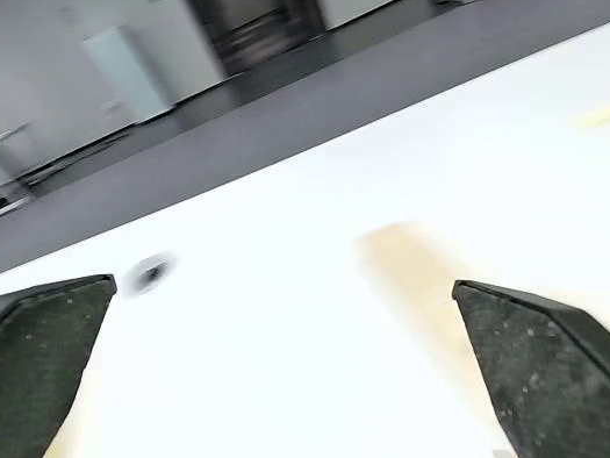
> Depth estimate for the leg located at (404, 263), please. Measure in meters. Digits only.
0.218
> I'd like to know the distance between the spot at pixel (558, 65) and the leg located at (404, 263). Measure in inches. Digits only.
11.3
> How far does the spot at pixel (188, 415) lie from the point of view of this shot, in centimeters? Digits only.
18.2
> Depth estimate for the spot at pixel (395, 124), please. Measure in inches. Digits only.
15.1
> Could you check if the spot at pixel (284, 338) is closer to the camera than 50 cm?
Yes.
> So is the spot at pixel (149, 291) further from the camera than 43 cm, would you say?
No.
